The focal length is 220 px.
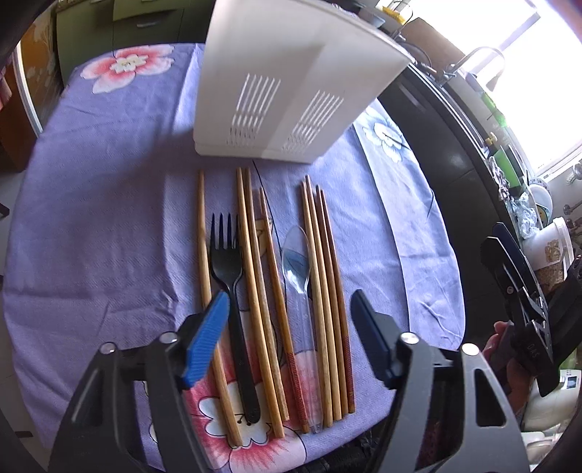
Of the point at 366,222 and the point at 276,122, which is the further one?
the point at 366,222

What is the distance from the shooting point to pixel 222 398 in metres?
0.126

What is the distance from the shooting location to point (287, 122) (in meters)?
0.165

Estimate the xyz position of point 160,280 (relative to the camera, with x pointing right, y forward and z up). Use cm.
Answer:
(-9.3, 14.1, -3.0)

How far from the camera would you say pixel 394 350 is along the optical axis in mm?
68

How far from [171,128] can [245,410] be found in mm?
261

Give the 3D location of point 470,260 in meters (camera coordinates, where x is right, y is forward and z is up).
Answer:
(0.626, 0.585, -0.076)

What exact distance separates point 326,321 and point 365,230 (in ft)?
0.363

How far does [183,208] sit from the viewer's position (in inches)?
6.56

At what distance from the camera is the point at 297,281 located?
0.606 ft

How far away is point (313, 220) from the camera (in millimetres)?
208

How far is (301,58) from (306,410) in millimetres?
260

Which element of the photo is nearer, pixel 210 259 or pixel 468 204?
pixel 210 259

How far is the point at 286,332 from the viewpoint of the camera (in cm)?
16.1

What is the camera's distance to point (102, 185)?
0.140 meters

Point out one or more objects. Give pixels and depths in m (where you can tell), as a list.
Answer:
- clear plastic spoon [298, 262]
- purple floral tablecloth [108, 218]: 0.137 m
- black plastic fork [232, 291]: 0.160 m
- white slotted utensil holder [276, 95]: 0.135 m
- lone wooden chopstick [204, 262]: 0.156 m

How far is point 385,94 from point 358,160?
0.585 meters

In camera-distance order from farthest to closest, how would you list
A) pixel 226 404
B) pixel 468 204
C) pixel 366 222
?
1. pixel 468 204
2. pixel 366 222
3. pixel 226 404
